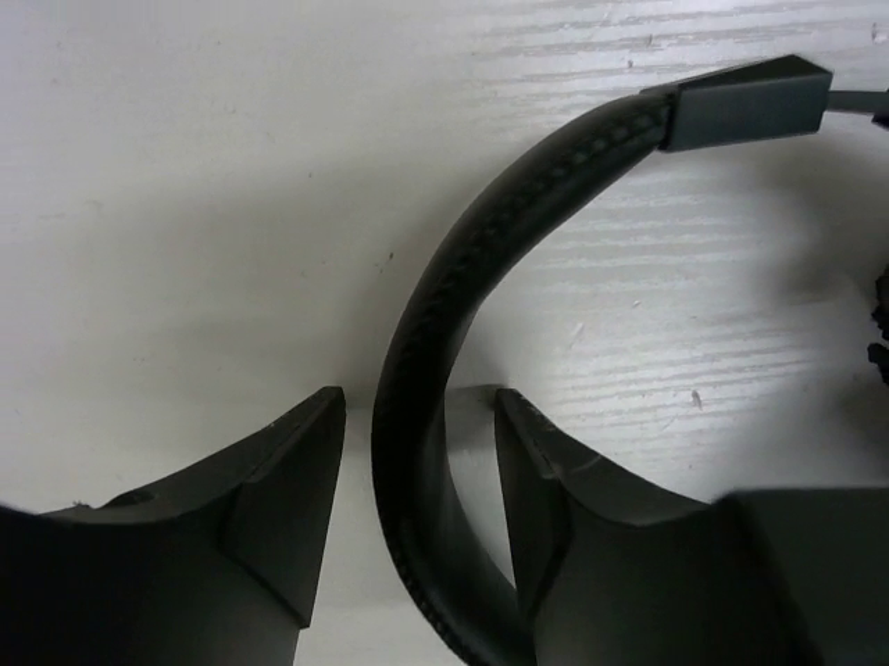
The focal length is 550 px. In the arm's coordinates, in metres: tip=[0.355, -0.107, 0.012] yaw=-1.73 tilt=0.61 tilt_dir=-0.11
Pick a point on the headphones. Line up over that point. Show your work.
Headphones: at (779, 97)
Spot straight below the gripper: (426, 399)
Error right in the picture: about 0.061 m
Error up in the picture: about 0.070 m
Picture right, in the arm's axes = (cos(yaw), sin(yaw)) = (cos(-1.73), sin(-1.73)) = (-0.159, -0.987)
Picture up, in the arm's axes = (-sin(yaw), cos(yaw)) = (0.987, -0.159)
Move = error right * picture right + error up * picture up = 0.061 * (-0.159, -0.987) + 0.070 * (0.987, -0.159) = (0.059, -0.071) m
Goal = tip + move = (0.355, -0.107) + (0.059, -0.071) = (0.414, -0.178) m
Distance to move = sqrt(0.059^2 + (-0.071)^2) = 0.092 m
Already lined up (within 0.02 m)? 0.092 >= 0.02, so no
